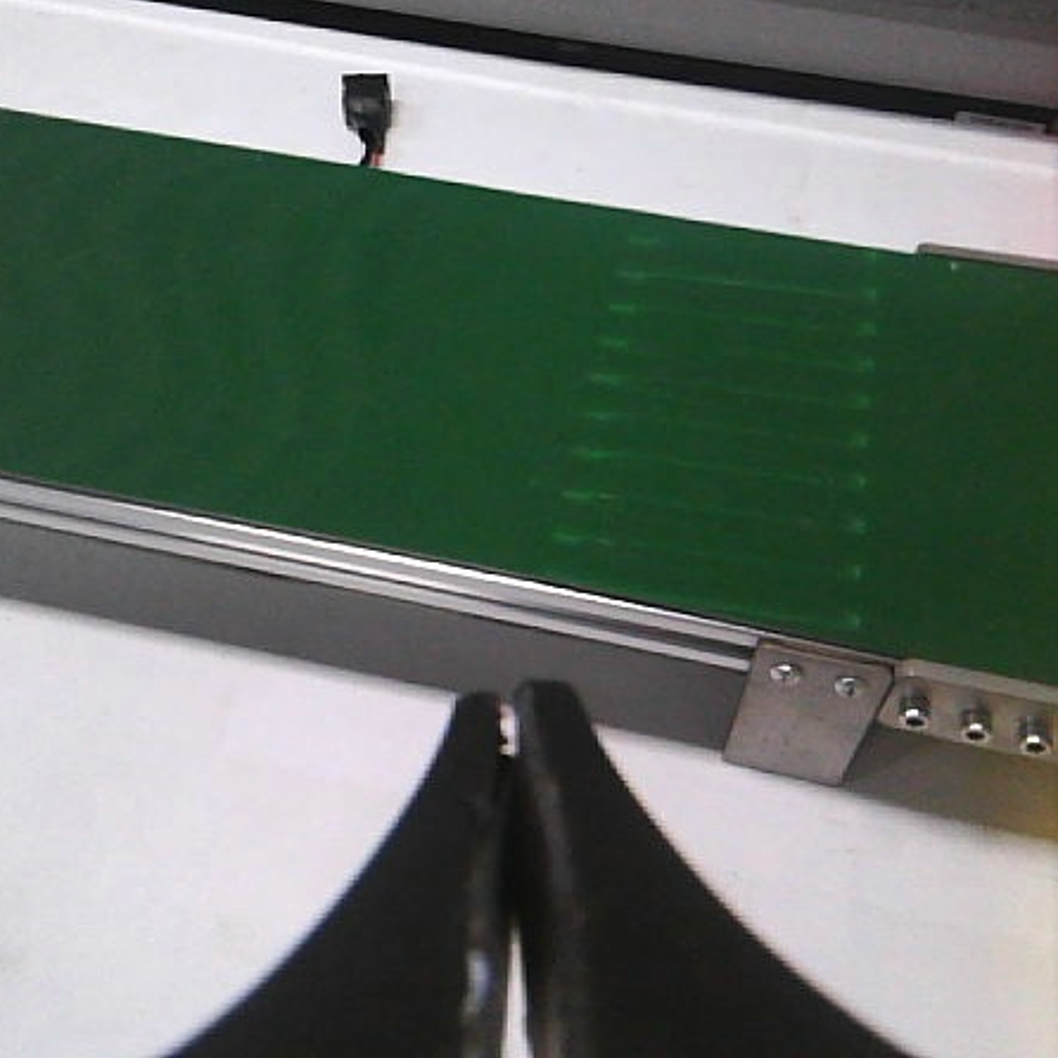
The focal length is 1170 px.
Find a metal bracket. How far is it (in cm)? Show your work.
Location: (810, 708)
Opposite edges: (741, 699), (868, 727)
Apparent size = √((868 - 741)² + (727 - 699)²) = 130 px
Physical size ≈ 3.3 cm
Depth = focal length × physical size / apparent size = 1170 × 3.3 / 130 = 29.7 cm
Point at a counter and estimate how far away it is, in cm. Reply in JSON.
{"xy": [110, 776], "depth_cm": 34.1}
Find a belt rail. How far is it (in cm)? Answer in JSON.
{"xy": [233, 546], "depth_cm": 31.7}
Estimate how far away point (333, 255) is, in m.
0.37
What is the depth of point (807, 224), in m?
0.48
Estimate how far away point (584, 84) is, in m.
0.54
